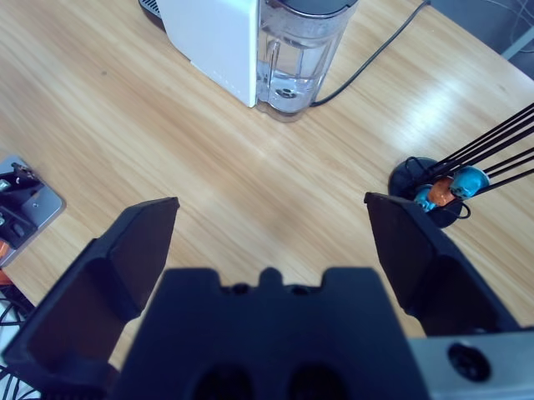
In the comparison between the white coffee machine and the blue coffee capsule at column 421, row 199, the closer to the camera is the white coffee machine.
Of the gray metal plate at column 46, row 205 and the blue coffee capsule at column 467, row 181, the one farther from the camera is the gray metal plate.
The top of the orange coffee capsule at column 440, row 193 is 8 cm above the work surface.
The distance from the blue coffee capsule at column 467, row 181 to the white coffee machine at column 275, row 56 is 25 cm.
